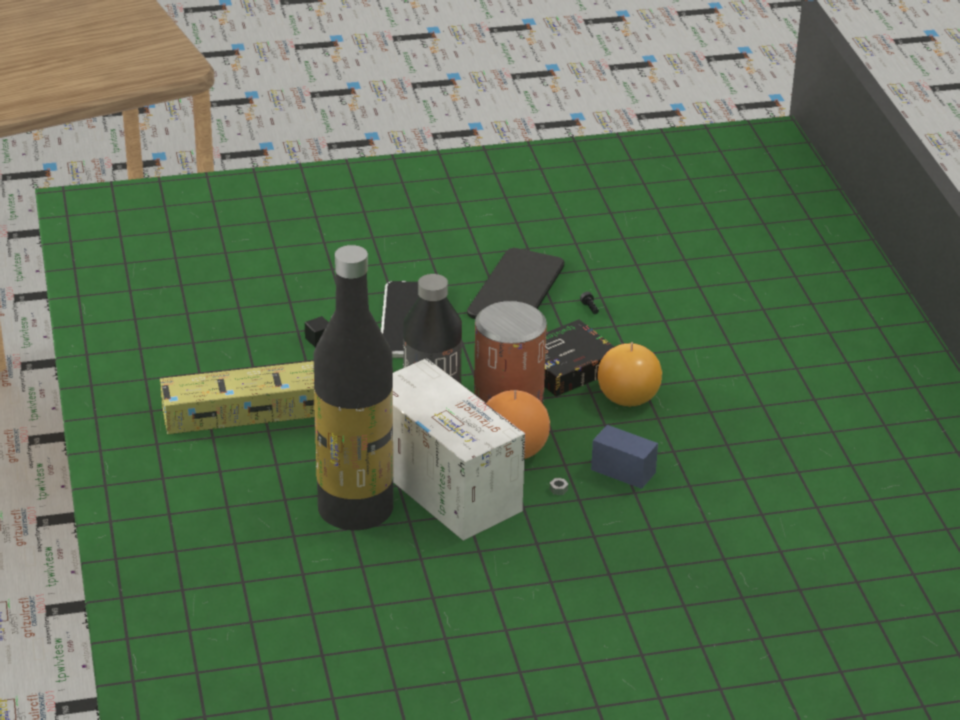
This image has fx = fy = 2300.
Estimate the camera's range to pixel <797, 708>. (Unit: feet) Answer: The range from the camera to pixel <797, 708> is 6.8 feet.
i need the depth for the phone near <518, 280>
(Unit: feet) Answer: In camera coordinates, the phone near <518, 280> has a depth of 8.6 feet.
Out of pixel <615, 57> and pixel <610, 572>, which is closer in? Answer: Between pixel <610, 572> and pixel <615, 57>, the nearer to the camera turns out to be pixel <610, 572>.
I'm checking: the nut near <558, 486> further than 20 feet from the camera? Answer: No.
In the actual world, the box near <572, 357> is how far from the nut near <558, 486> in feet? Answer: In the real scene, the box near <572, 357> and the nut near <558, 486> are separated by 0.6 feet, point to point.
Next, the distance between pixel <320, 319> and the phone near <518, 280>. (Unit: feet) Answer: A straight line from pixel <320, 319> to the phone near <518, 280> would be 0.8 feet long.
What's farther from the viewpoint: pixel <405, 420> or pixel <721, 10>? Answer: From the camera's viewpoint, the farther of pixel <405, 420> and pixel <721, 10> is pixel <721, 10>.
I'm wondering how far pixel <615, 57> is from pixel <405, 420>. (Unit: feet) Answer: The distance separating pixel <405, 420> and pixel <615, 57> is roughly 8.3 feet.
